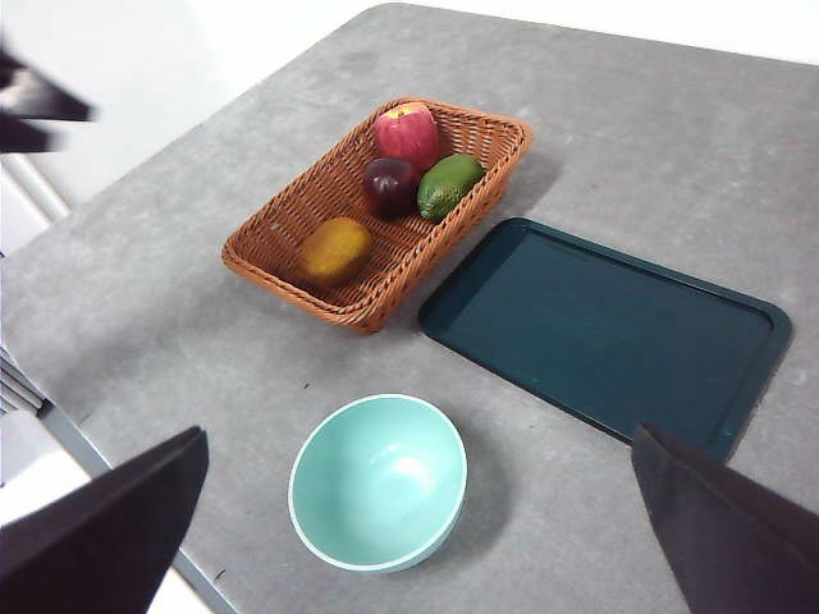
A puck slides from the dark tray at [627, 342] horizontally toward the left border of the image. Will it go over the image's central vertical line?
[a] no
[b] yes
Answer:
b
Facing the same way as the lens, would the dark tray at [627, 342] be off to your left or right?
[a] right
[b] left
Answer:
a
